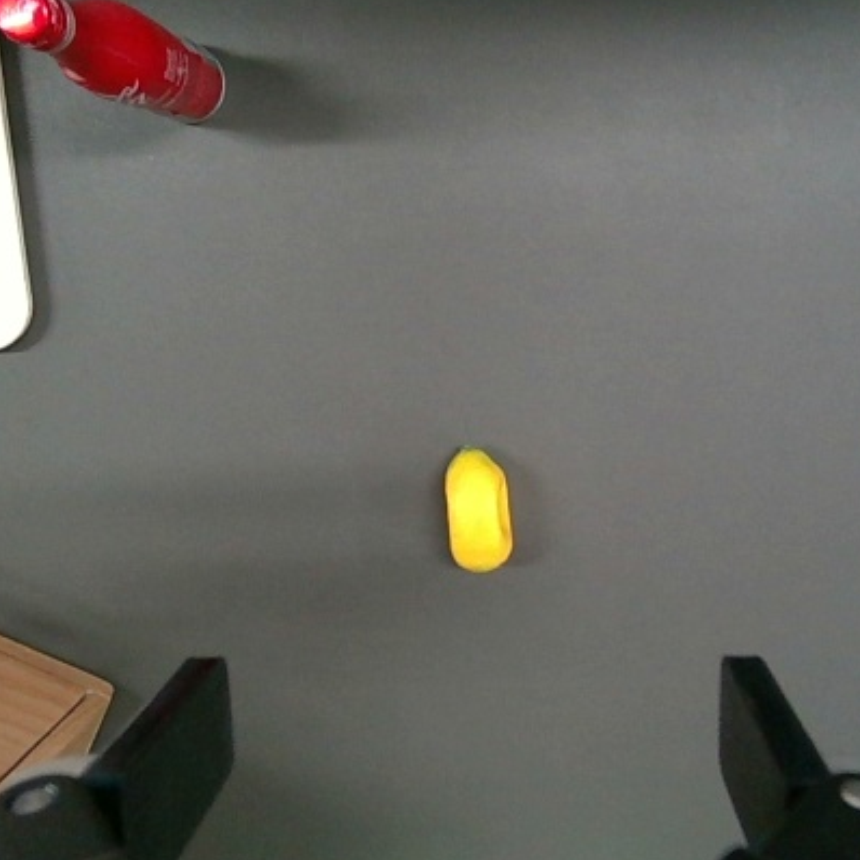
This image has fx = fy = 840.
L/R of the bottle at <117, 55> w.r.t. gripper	Left
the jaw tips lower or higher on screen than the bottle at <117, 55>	Lower
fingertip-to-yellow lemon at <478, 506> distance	40.5 centimeters
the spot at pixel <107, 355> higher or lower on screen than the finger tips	Higher
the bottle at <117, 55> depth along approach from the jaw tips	29.2 centimeters
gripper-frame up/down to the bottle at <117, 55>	18.7 centimeters up
